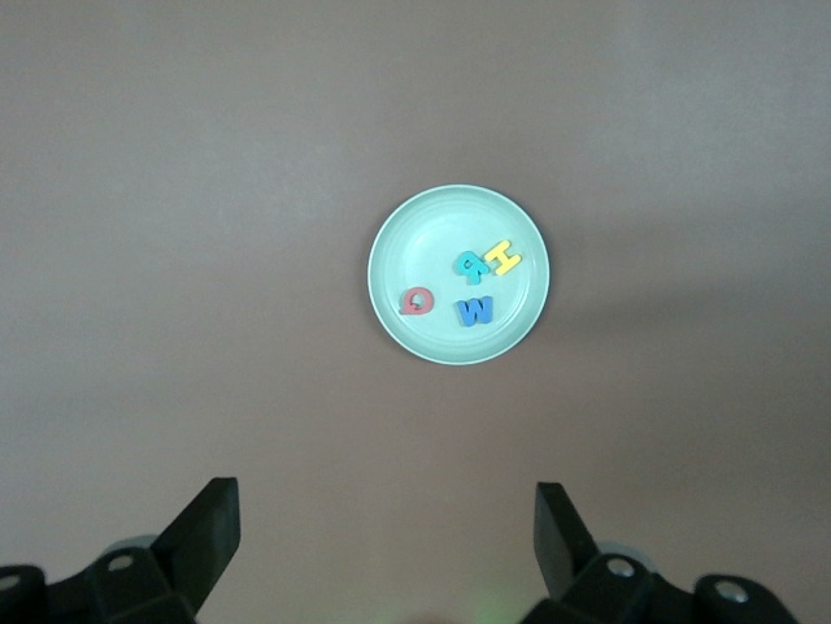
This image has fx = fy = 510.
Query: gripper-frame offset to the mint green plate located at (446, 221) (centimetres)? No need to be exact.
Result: right by 4 cm / up by 13 cm / forward by 41 cm
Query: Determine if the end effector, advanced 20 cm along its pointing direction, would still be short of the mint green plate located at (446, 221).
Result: yes
